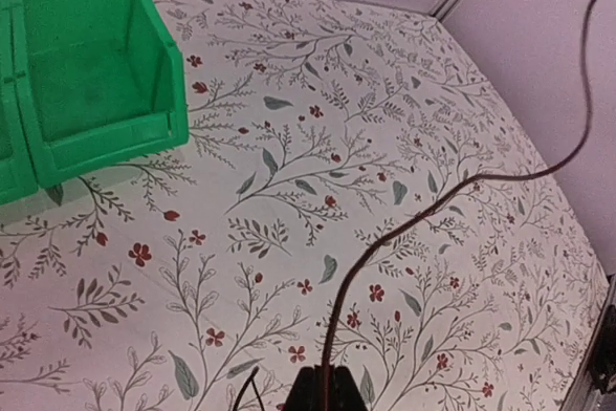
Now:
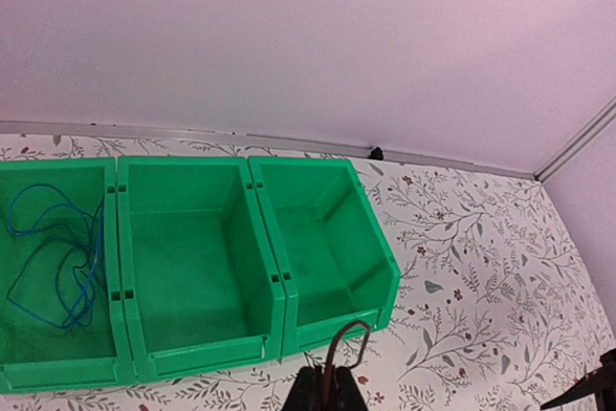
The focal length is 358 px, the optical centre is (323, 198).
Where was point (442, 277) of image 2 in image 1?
[291, 93]
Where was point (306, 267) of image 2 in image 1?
[98, 96]
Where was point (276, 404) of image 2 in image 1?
[54, 256]
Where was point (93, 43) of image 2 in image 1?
out of view
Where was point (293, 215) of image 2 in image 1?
[90, 49]
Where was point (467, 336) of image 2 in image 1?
[334, 157]
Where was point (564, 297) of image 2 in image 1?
[477, 125]
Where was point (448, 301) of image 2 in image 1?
[302, 118]
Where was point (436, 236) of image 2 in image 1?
[282, 53]
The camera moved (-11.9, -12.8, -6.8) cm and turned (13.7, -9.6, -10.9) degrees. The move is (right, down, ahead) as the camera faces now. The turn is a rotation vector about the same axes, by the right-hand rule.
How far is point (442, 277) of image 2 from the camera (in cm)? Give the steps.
In image 1: (291, 93)
Lens distortion: too large to triangulate
Depth by eye ≈ 46.2 cm
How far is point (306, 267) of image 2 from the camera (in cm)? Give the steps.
In image 1: (98, 96)
Lens distortion: too large to triangulate
Depth by eye ≈ 38.0 cm
